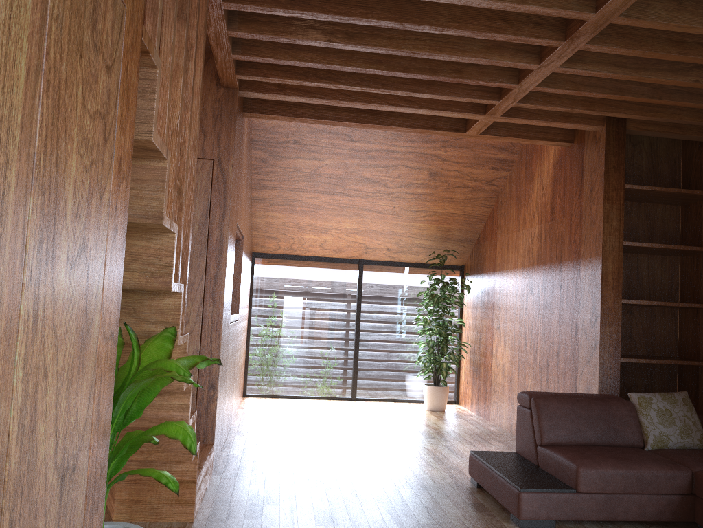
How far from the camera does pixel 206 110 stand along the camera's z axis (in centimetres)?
366

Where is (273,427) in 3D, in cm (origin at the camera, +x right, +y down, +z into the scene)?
(-72, 131, 500)

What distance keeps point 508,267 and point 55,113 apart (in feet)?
16.6

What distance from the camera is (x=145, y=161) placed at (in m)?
1.65

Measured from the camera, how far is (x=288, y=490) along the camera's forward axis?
10.9ft

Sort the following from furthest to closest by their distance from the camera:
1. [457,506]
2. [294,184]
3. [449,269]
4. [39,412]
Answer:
1. [449,269]
2. [294,184]
3. [457,506]
4. [39,412]

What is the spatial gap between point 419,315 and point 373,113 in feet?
9.26

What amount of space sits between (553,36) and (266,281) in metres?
4.45

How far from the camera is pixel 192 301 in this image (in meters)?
3.58

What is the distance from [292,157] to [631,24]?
3338 mm

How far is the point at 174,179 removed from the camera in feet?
6.47

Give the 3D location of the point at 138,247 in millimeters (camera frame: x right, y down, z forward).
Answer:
(-673, -61, 1835)

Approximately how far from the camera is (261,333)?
660 cm

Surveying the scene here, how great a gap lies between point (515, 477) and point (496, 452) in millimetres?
564

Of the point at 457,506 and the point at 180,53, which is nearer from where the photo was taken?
the point at 180,53

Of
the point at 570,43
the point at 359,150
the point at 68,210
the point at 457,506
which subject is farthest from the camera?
the point at 359,150

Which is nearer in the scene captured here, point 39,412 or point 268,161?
point 39,412

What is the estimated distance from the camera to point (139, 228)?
1.78 meters

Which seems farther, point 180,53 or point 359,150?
point 359,150

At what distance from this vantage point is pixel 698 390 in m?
4.20

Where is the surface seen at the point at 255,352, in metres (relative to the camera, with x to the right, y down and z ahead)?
(-1.15, 0.92, 6.58)

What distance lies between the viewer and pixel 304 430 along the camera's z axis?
4.96 meters

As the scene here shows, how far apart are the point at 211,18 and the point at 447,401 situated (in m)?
4.62
